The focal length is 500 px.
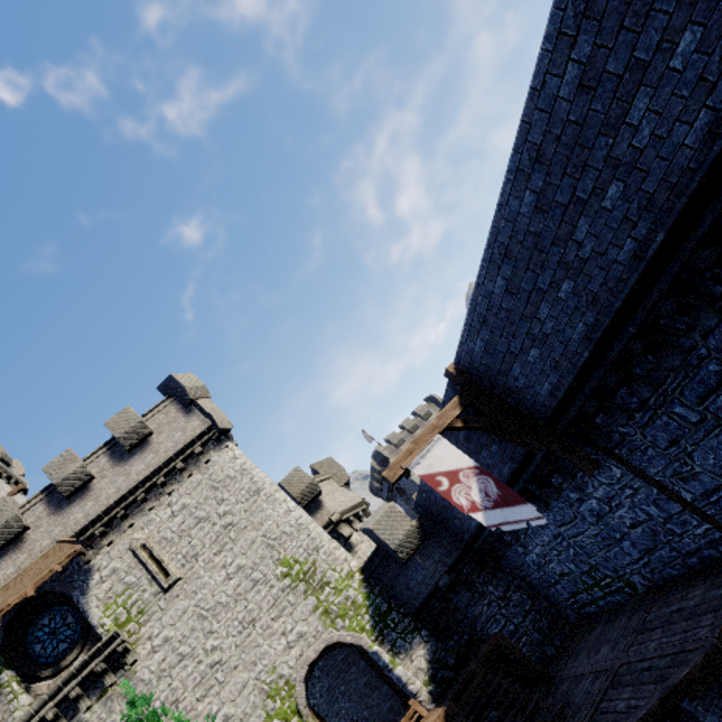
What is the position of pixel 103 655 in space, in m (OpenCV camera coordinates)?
(-9.19, 10.54, 17.08)

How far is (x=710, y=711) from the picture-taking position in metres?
8.58

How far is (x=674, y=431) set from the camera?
31.6 feet

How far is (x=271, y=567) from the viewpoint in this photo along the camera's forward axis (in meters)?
19.5

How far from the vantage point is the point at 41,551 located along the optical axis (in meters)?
19.3

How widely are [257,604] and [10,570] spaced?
9856 millimetres

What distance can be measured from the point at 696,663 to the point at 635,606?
200 inches

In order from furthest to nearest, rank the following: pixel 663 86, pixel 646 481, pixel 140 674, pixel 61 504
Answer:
1. pixel 61 504
2. pixel 140 674
3. pixel 646 481
4. pixel 663 86

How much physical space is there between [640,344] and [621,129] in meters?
3.58

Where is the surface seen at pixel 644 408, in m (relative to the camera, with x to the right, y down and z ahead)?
(5.51, 0.95, 9.80)

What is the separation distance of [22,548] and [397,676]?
1547 cm

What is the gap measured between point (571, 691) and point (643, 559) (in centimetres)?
408

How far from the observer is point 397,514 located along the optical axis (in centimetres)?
1901

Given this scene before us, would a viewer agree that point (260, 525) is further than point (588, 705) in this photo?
Yes

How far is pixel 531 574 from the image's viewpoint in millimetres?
17695

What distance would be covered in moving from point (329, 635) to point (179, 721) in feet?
29.5

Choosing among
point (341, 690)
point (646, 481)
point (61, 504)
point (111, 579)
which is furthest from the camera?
point (341, 690)

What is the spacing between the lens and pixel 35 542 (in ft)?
63.9

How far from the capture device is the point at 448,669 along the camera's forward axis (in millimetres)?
17212

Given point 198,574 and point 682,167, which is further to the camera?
point 198,574

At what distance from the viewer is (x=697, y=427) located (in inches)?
363

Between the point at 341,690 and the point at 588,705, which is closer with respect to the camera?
the point at 588,705

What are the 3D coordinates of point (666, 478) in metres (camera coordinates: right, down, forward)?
(6.38, 2.48, 10.49)
